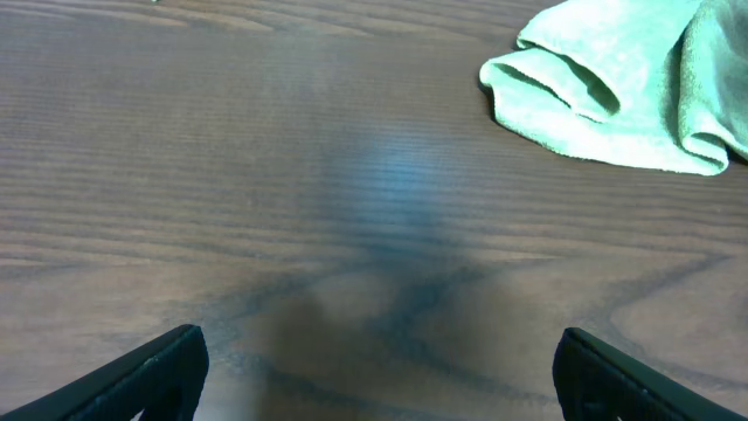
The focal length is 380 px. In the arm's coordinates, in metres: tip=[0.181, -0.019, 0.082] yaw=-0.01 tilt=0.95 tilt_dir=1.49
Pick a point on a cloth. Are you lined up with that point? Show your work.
Cloth: pixel (620, 87)
Going straight down, the gripper lands at: (352, 377)
Offset right in the picture ~ 0.170 m
Offset up in the picture ~ 0.181 m
Picture right, in the arm's axes = (cos(yaw), sin(yaw)) = (cos(-0.01), sin(-0.01)) = (1.000, -0.010)
Picture up, in the arm's axes = (-sin(yaw), cos(yaw)) = (0.010, 1.000)
Move = offset right * picture right + offset up * picture up = 0.170 * (1.000, -0.010) + 0.181 * (0.010, 1.000) = (0.172, 0.179) m
New position = tip + move = (0.181, -0.019) + (0.172, 0.179) = (0.353, 0.160) m
Length of the move = sqrt(0.172**2 + 0.179**2) = 0.248 m
Lined up (within 0.02 m)? 0.248 >= 0.02, so no
